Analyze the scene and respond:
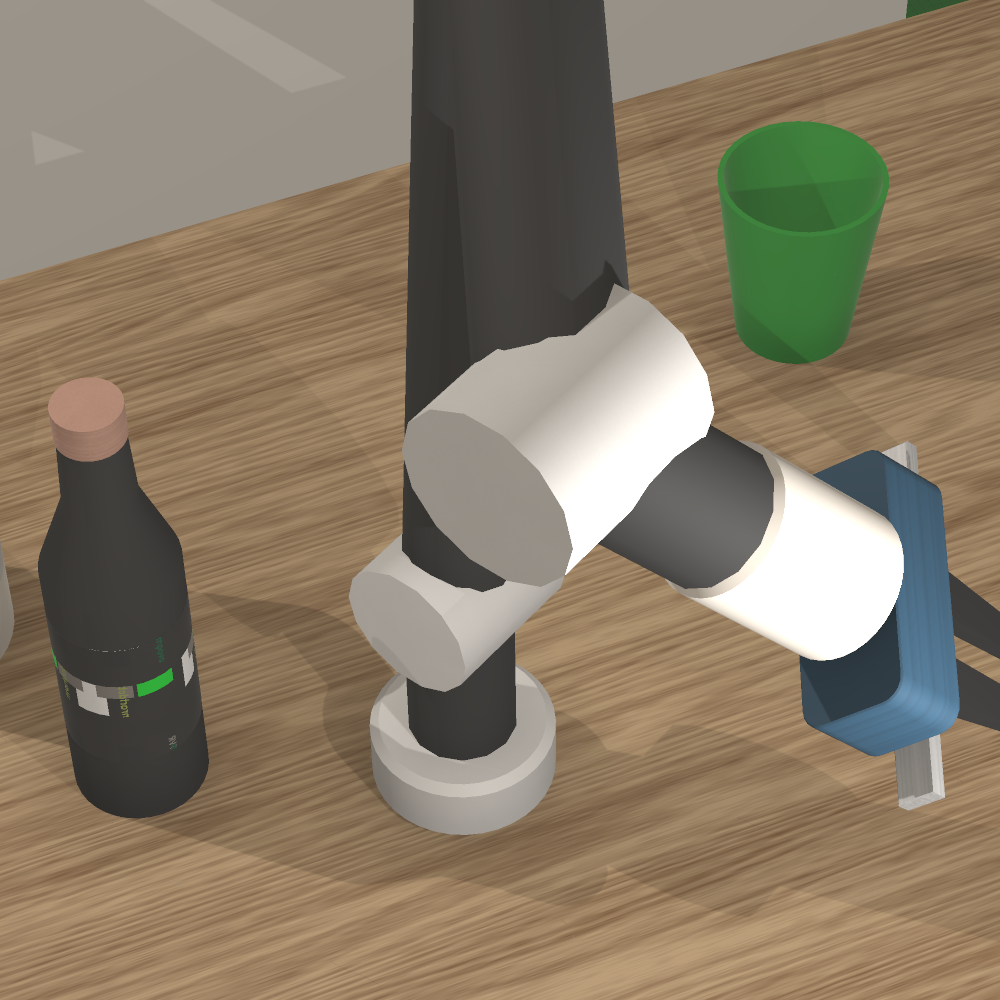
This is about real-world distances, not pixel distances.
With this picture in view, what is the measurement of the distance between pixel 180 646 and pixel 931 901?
13.36 inches

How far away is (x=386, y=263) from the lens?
1.667 meters

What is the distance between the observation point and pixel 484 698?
1378 mm

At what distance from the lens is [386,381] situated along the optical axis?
1610mm

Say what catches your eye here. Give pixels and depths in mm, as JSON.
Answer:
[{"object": "cup", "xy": [792, 270], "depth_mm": 1555}]

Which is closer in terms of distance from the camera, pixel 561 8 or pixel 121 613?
pixel 561 8

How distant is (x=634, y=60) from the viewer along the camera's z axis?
6.496 feet

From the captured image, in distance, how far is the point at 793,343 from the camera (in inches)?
63.04

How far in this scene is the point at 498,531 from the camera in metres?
0.931

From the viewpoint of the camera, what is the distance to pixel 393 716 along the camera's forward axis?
142.3 cm

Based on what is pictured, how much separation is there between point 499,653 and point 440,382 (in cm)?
17.5

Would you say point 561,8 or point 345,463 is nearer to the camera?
point 561,8

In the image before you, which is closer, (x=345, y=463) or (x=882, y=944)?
(x=882, y=944)

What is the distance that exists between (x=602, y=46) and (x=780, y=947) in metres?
0.535

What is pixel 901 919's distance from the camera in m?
1.389

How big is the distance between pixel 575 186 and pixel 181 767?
0.546 m

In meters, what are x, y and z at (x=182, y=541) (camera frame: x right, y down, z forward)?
(-0.150, 0.020, 1.540)

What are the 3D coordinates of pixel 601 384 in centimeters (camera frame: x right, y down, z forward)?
(2.9, -3.3, 91.7)
